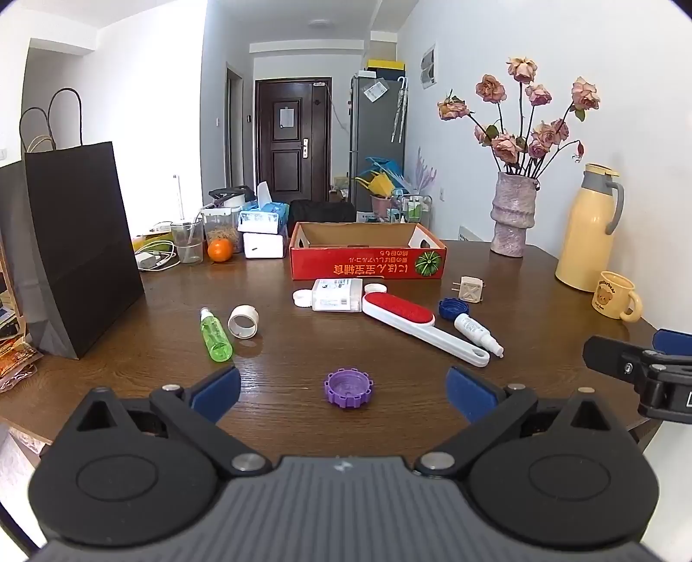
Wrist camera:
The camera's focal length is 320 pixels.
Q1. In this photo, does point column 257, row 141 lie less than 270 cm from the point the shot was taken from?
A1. no

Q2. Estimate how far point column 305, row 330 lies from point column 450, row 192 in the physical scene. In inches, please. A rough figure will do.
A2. Just about 72 in.

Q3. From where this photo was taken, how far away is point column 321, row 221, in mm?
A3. I'd say 2082 mm.

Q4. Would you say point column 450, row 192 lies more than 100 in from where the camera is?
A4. no

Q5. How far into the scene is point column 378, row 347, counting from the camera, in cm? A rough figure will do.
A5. Depth: 46 cm.

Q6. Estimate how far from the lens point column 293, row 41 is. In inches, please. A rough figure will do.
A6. Point column 293, row 41 sits about 144 in away.

